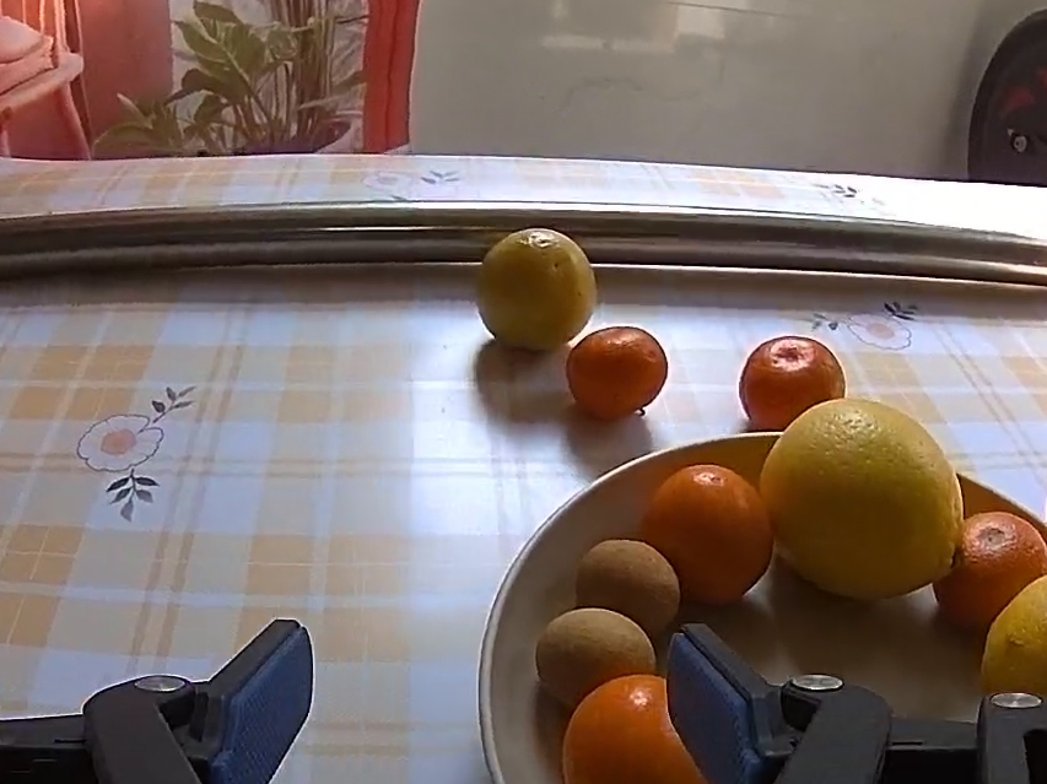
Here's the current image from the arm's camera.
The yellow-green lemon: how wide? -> About 4.5 cm
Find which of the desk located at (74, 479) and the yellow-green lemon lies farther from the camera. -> The yellow-green lemon
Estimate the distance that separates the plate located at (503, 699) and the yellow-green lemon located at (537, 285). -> About 17.2 cm
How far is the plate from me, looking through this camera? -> About 20.7 cm
